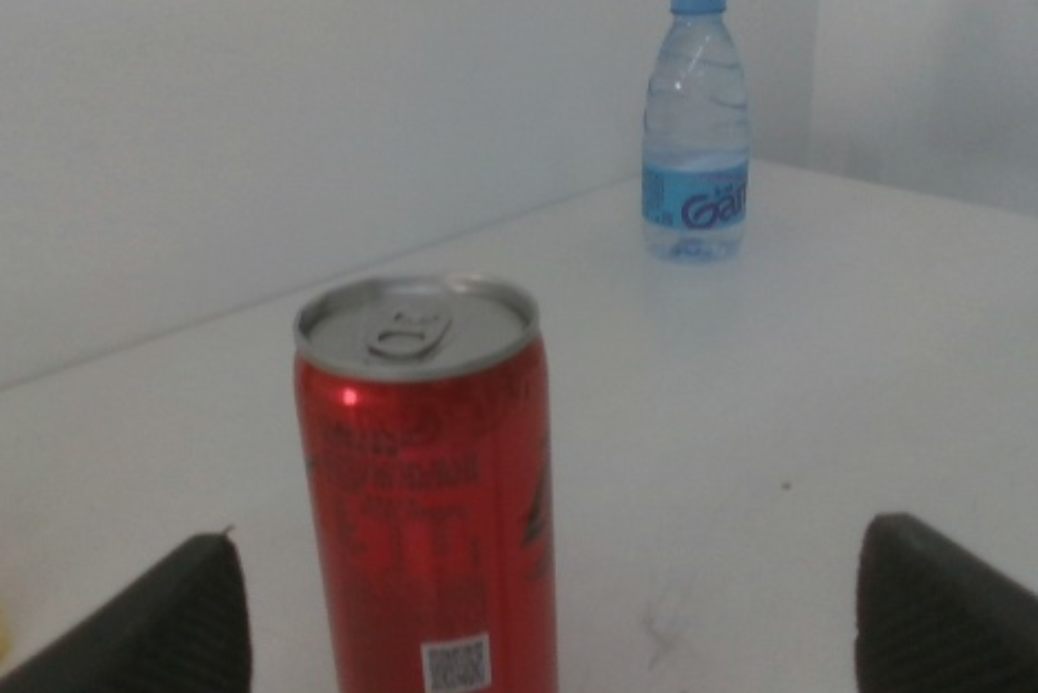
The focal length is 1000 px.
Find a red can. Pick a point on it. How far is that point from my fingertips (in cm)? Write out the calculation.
Where the fingertips would meet: pixel (557, 589), depth ≈ 11.9 cm
Red can: pixel (419, 361), depth ≈ 19.7 cm
Ahead = object depth - fingertip depth = 19.7 - 11.9 = 7.8 cm
Right of the fingertips ≈ -2.5 cm
Down from the fingertips ≈ -2.6 cm
Distance = √(ahead² + right² + down²) = √(7.8² + (-2.5)² + (-2.6)²) = 8.6 cm
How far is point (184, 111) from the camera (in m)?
0.549
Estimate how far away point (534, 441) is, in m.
0.218
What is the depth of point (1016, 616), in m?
0.090
